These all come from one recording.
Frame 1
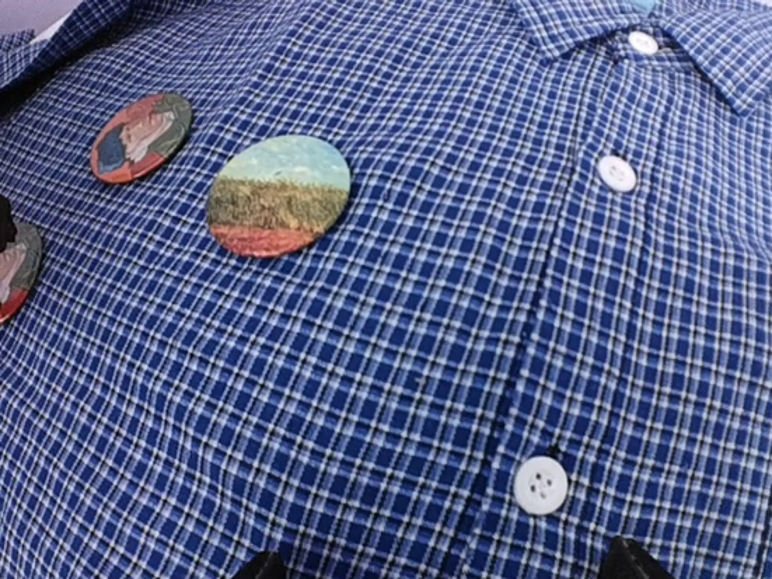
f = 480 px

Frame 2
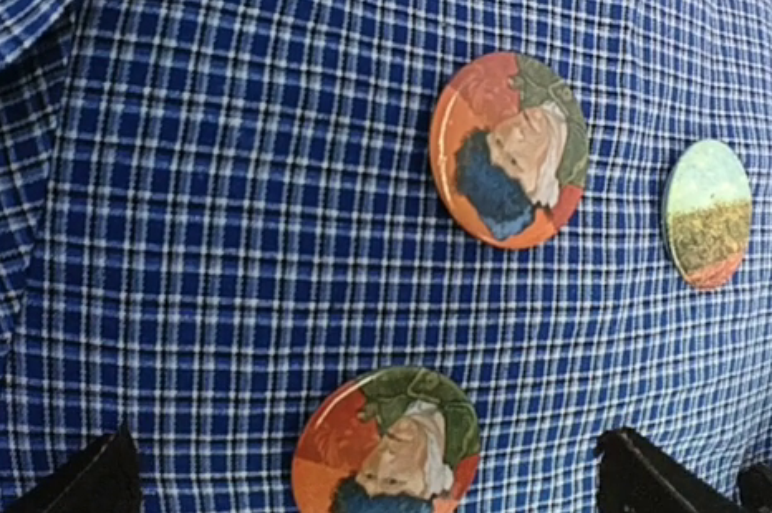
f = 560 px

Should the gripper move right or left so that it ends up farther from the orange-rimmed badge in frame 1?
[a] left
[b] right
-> b
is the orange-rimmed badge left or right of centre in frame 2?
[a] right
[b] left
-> a
